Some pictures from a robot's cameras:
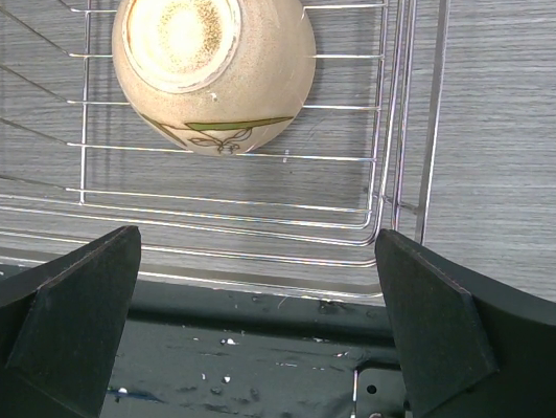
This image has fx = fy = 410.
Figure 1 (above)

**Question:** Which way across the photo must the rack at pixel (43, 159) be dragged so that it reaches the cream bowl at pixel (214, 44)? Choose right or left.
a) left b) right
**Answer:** b

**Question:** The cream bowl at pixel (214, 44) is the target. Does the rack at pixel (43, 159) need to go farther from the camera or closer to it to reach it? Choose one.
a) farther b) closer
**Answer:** b

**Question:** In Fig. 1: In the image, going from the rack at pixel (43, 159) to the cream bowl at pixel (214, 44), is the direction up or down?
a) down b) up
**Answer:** b

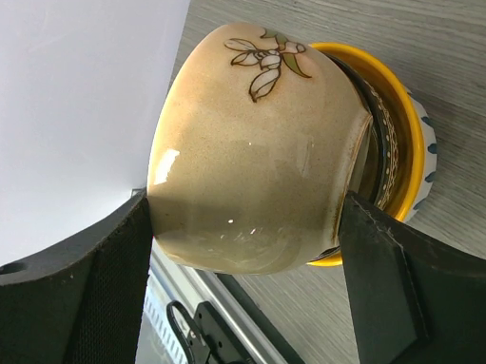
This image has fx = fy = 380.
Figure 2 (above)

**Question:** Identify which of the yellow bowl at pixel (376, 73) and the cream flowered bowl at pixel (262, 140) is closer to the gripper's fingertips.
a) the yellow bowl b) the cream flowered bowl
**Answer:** b

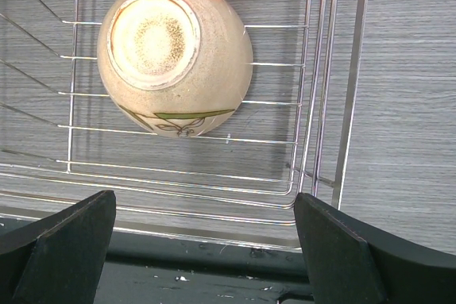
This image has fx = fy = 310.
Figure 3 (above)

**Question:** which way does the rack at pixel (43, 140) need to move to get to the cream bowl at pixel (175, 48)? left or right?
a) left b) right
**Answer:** b

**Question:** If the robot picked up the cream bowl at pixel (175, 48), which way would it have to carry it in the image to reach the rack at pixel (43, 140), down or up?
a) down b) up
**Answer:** a

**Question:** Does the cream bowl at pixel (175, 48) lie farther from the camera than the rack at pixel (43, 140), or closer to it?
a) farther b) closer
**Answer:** b

